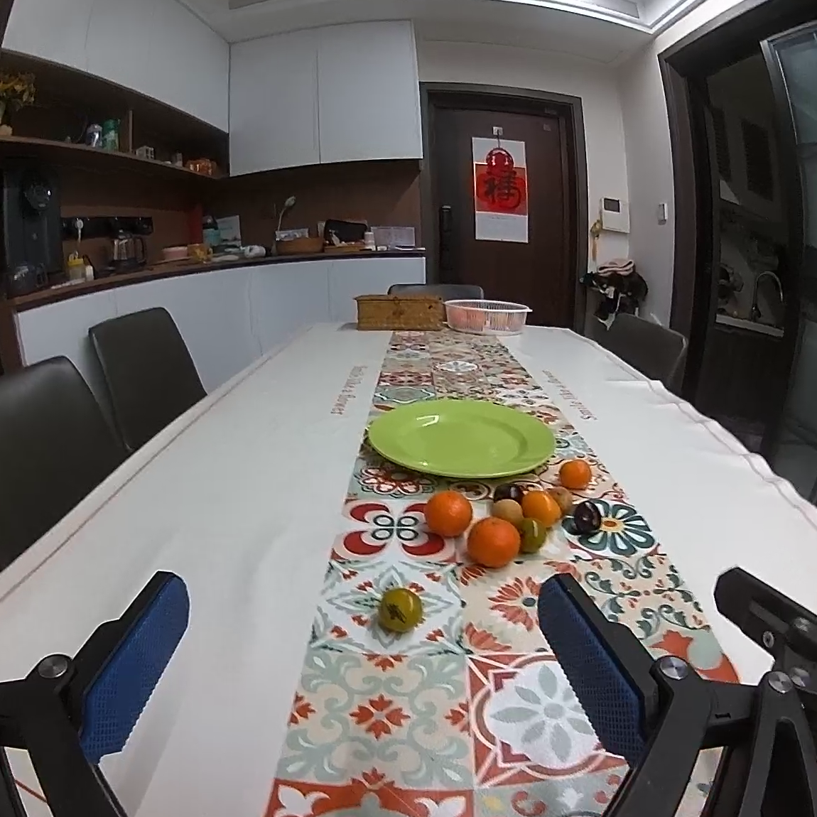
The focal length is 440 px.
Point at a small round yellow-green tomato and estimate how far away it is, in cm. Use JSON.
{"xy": [401, 609], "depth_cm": 25.8}
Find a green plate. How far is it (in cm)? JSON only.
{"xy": [468, 440], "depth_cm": 52.4}
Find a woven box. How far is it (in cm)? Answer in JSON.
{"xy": [377, 311], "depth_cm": 125.2}
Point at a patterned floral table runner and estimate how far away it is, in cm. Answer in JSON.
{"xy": [445, 757], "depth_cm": 18.2}
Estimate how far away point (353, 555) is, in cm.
34.5
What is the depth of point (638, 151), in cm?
166.0
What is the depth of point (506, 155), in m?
2.122
